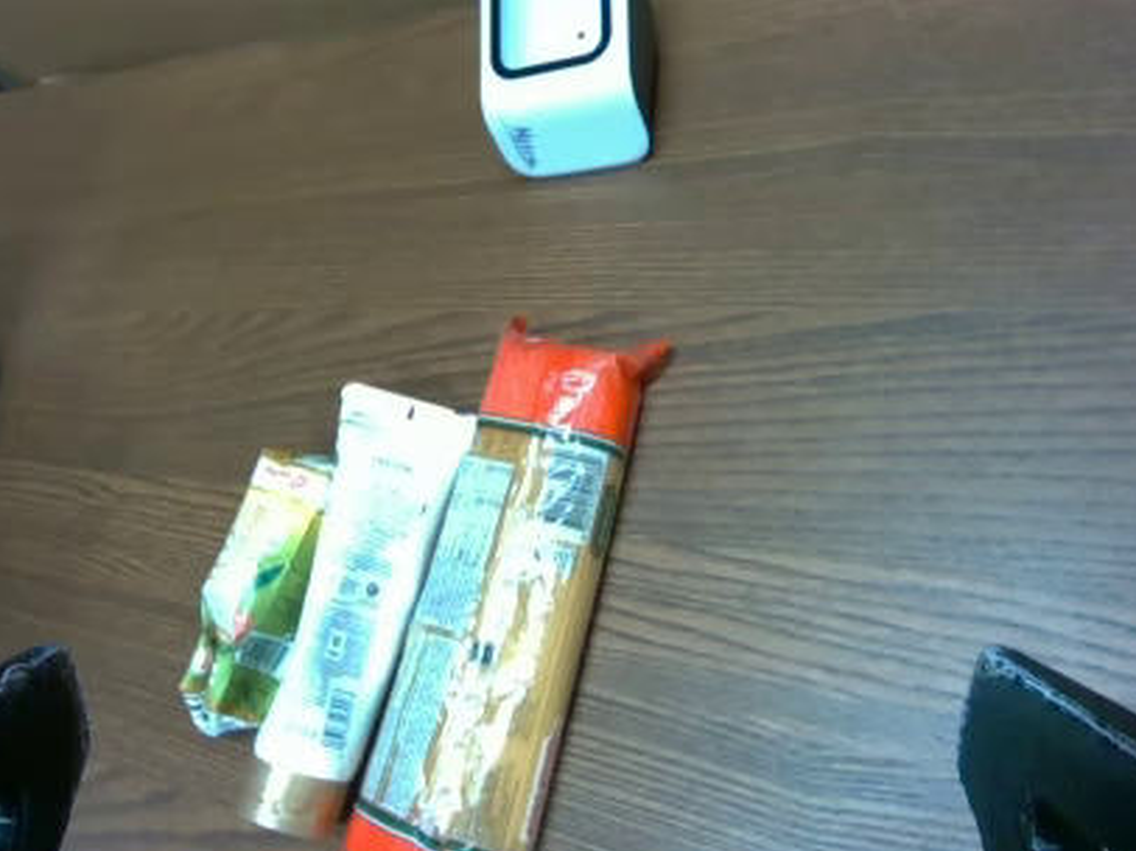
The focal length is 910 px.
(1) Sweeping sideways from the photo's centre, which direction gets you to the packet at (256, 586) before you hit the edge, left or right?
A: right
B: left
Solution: B
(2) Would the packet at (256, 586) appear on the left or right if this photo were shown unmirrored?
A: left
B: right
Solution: A
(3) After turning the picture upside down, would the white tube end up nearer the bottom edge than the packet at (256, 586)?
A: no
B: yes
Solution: B
